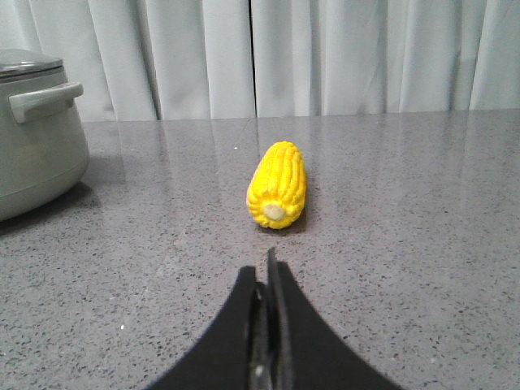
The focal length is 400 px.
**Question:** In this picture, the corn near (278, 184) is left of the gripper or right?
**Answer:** right

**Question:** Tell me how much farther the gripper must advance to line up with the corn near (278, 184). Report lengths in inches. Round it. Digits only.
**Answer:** 9

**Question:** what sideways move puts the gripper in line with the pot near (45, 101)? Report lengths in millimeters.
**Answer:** 194 left

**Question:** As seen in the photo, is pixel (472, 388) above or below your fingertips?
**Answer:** below

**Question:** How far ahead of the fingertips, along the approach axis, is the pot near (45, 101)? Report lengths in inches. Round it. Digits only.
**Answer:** 10

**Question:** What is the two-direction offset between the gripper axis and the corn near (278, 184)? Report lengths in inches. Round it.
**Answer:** 1 right / 2 down

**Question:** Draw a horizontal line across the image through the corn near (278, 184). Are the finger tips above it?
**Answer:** no

